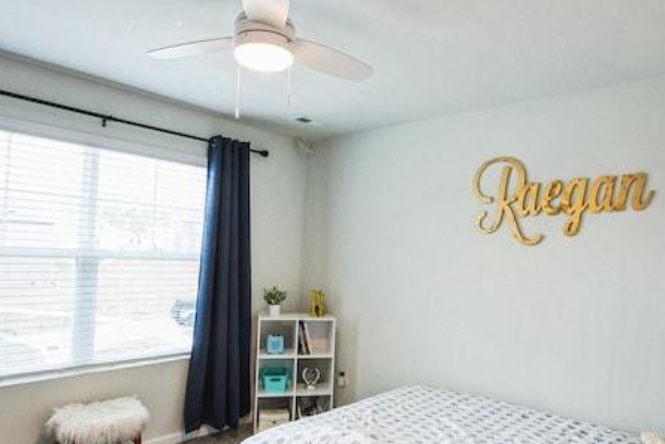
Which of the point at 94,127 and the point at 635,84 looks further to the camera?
the point at 94,127

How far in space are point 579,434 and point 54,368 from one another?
3.04 meters

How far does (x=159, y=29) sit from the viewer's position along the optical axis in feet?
7.37

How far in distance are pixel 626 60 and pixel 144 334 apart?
3.38m

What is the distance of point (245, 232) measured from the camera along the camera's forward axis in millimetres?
3621

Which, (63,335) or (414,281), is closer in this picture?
(63,335)

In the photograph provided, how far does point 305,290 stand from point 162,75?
7.09 feet

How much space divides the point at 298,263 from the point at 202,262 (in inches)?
40.8

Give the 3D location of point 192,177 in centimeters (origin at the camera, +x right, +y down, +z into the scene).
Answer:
(-106, -33, 351)

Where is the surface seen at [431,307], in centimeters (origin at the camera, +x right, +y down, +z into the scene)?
(74, 64, 326)

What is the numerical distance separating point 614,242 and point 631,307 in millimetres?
372

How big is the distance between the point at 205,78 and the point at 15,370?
2.04 metres

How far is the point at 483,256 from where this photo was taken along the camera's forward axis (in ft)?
9.95

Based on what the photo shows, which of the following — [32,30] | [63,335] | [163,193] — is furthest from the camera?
[163,193]

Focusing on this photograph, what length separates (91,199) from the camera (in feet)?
9.86

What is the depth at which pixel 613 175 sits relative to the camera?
2.55m

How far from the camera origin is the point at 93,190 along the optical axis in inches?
119

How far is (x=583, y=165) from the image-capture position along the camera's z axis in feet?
8.74

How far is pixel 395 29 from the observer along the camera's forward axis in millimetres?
2116

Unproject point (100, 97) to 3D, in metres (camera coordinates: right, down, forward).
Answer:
(-1.50, -0.79, 3.06)

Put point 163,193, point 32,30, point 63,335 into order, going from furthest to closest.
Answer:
1. point 163,193
2. point 63,335
3. point 32,30

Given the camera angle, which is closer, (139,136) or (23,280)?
(23,280)

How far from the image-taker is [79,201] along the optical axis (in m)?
2.95
